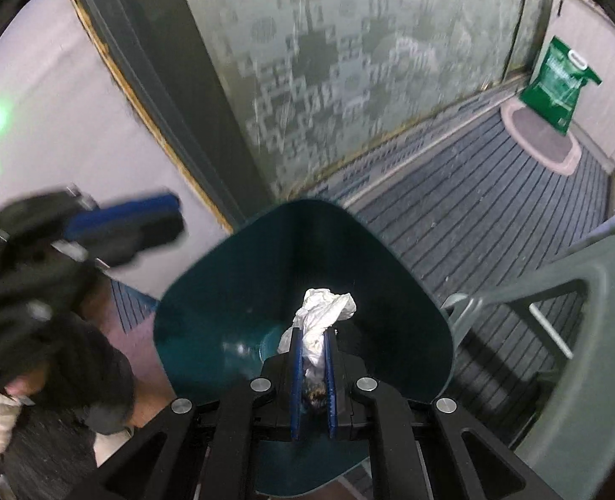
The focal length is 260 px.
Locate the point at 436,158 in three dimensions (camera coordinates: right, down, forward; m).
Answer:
(0.345, -0.252, 0.605)

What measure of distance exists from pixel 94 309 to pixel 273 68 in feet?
3.586

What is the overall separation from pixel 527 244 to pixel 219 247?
0.675 m

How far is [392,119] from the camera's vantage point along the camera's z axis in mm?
429

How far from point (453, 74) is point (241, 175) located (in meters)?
0.517

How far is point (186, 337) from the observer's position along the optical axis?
0.258 meters

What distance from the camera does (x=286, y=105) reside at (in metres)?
0.280

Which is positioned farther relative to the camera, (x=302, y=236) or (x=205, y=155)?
(x=302, y=236)

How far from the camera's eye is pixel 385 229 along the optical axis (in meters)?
0.540

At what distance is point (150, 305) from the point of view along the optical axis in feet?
2.319

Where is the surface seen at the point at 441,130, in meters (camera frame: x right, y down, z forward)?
(0.338, -0.312, 0.545)

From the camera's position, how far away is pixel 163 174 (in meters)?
0.201

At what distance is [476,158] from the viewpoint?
59.3cm

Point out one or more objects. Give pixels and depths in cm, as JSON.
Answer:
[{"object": "crumpled white tissue", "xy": [324, 309], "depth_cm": 13.2}]

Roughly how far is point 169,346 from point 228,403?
19.7cm

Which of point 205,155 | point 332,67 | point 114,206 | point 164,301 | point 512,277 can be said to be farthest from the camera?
point 512,277

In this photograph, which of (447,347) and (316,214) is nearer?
(447,347)

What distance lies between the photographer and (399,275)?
21.5 centimetres
